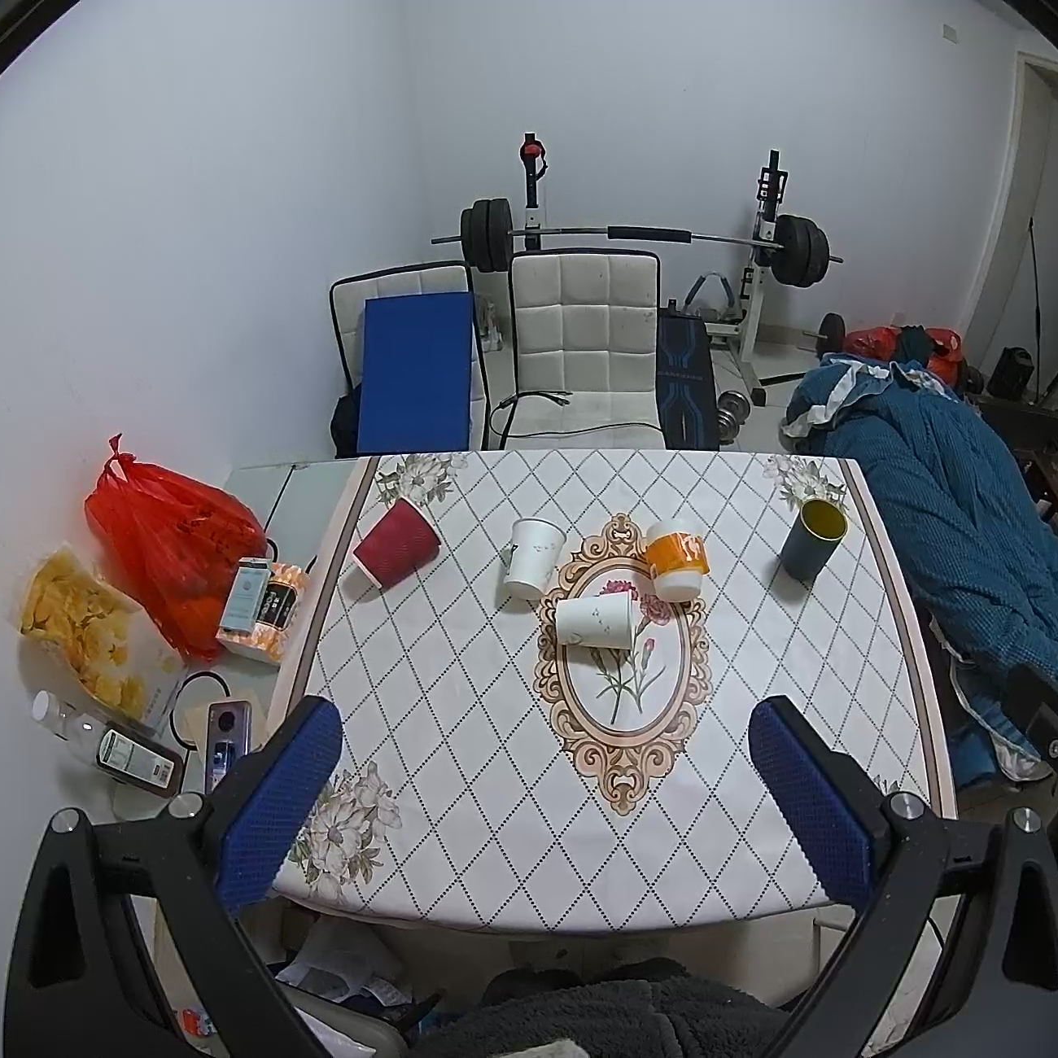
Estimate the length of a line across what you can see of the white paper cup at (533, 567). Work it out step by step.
Real size ≈ 10.6 cm
Edges: (527, 600), (542, 519)
Size in pixels = sqrt((542 - 527)^2 + (600 - 519)^2) = 82 px
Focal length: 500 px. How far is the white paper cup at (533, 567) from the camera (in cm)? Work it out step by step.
Depth = focal length * real size / size in pixels = 500 * 10.6 / 82 = 64.6 cm
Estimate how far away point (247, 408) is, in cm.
90.5
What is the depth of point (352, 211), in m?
1.178
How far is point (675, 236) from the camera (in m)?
1.681
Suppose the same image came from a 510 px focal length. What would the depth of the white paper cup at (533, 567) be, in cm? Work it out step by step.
Depth = focal length * real size / size in pixels = 510 * 10.6 / 82 = 65.9 cm
